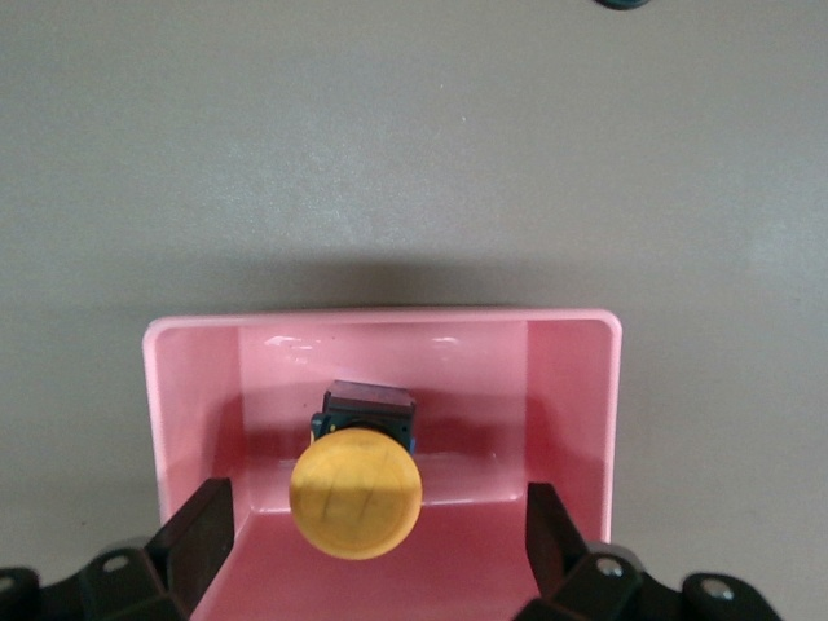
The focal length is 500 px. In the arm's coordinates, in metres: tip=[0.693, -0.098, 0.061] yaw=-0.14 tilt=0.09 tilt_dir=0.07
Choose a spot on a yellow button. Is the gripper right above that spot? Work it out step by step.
Yellow button: pixel (353, 494)
Spot straight below the gripper: (384, 494)
Error right in the image ≈ -0.009 m
Error up in the image ≈ 0.011 m
Image right, in the arm's axes = (cos(yaw), sin(yaw)) = (cos(-0.14), sin(-0.14)) = (0.990, -0.140)
Image up, in the arm's axes = (-sin(yaw), cos(yaw)) = (0.140, 0.990)
Move = error right × image right + error up × image up = -0.009 × (0.990, -0.140) + 0.011 × (0.140, 0.990) = (-0.007, 0.012) m
Goal = tip + move = (0.693, -0.098) + (-0.007, 0.012) = (0.686, -0.086) m
Distance to move = √((-0.007)² + 0.012²) = 0.014 m
Lined up (within 0.02 m)? 0.014 < 0.02, so yes
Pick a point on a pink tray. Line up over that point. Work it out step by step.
Pink tray: pixel (568, 375)
Spot straight below the gripper: (384, 494)
Error right in the image ≈ 0.070 m
Error up in the image ≈ 0.032 m
Image right, in the arm's axes = (cos(yaw), sin(yaw)) = (cos(-0.14), sin(-0.14)) = (0.990, -0.140)
Image up, in the arm's axes = (-sin(yaw), cos(yaw)) = (0.140, 0.990)
Move = error right × image right + error up × image up = 0.070 × (0.990, -0.140) + 0.032 × (0.140, 0.990) = (0.074, 0.022) m
Goal = tip + move = (0.693, -0.098) + (0.074, 0.022) = (0.767, -0.076) m
Distance to move = √(0.074² + 0.022²) = 0.077 m
Already lined up (within 0.02 m)? 0.077 ≥ 0.02, so no
